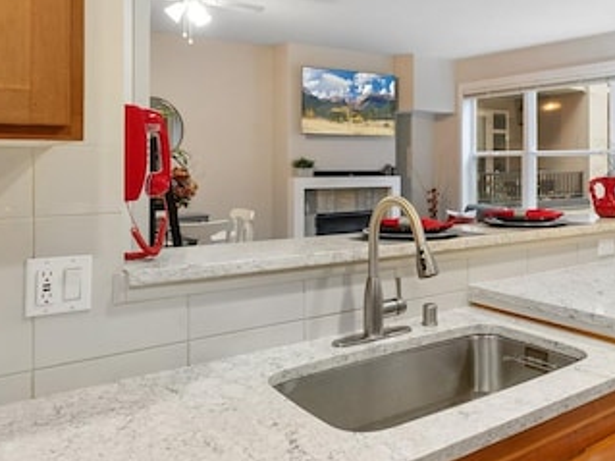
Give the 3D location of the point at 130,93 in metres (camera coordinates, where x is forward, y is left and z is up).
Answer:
(2.53, 0.73, 0.59)

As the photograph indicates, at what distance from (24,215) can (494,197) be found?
616 centimetres

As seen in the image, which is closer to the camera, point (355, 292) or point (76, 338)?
point (76, 338)

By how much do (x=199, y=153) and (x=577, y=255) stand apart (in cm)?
472

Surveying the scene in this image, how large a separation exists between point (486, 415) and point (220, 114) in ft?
18.3

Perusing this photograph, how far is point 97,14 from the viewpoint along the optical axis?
1234 millimetres

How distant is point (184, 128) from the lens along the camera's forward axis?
19.9ft

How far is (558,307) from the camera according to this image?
153 centimetres

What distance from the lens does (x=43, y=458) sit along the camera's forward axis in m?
1.02

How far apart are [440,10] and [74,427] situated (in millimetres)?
4443

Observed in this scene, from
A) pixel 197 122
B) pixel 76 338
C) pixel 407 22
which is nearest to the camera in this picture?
pixel 76 338

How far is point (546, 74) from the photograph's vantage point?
5659mm

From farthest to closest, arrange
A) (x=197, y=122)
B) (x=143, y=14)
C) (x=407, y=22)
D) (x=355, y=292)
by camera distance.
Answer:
(x=197, y=122), (x=407, y=22), (x=143, y=14), (x=355, y=292)

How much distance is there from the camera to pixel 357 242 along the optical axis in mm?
1706

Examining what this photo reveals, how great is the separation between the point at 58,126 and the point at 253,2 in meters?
4.12

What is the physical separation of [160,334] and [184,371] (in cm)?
9

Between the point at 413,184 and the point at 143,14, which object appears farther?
the point at 413,184

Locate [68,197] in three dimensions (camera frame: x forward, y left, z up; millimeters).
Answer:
(1243, 462, 74)

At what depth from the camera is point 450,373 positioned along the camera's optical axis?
1.58m

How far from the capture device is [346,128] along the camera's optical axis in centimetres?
644

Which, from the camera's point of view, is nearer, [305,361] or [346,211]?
[305,361]

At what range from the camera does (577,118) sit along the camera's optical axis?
5.58m

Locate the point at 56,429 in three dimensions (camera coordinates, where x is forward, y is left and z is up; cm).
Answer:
(111, 41, -33)
